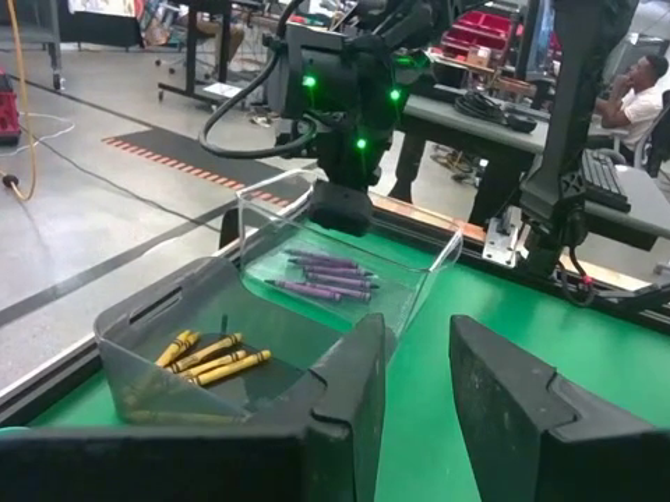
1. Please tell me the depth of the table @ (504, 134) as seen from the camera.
91.3 cm
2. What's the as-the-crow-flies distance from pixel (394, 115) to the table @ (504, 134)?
58.4 cm
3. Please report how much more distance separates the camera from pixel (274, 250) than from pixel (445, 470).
25.3 cm
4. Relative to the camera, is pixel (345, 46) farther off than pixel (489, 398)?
yes
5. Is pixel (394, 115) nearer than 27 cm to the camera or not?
no
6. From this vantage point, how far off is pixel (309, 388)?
6.9 cm
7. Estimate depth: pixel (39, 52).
439.7 cm
